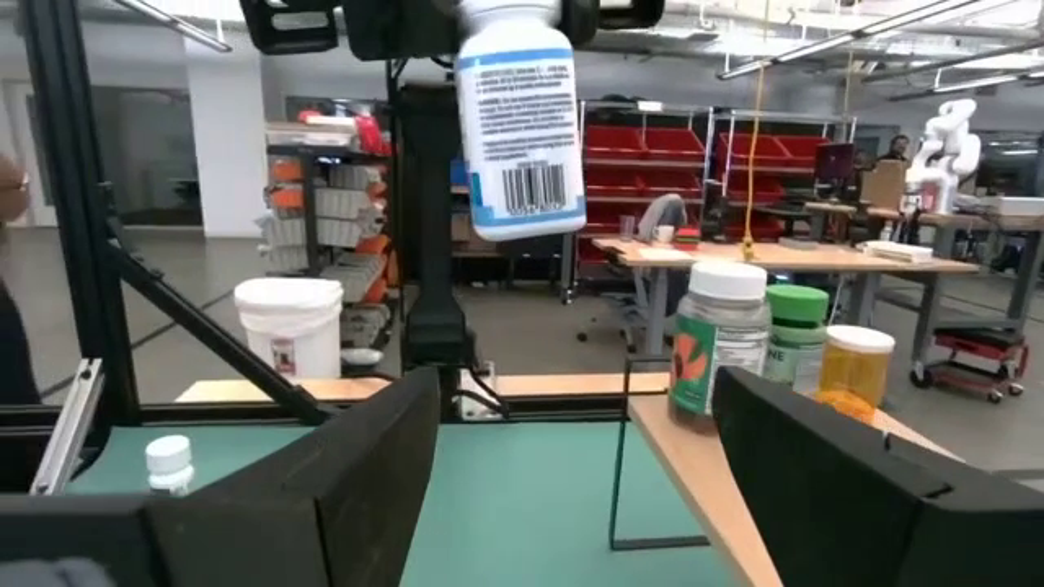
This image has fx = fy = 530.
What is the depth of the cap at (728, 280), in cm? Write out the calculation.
True size: about 4.9 cm
Endpoints: (690, 275), (766, 285)
Size in pixels = sqrt((766 - 690)^2 + (285 - 275)^2) = 77 px
Distance from the camera = focal length * true size / size in pixels = 530 * 4.9 / 77 = 33.7 cm
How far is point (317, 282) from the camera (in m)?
2.426
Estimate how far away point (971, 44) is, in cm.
453.7
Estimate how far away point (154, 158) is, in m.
4.864
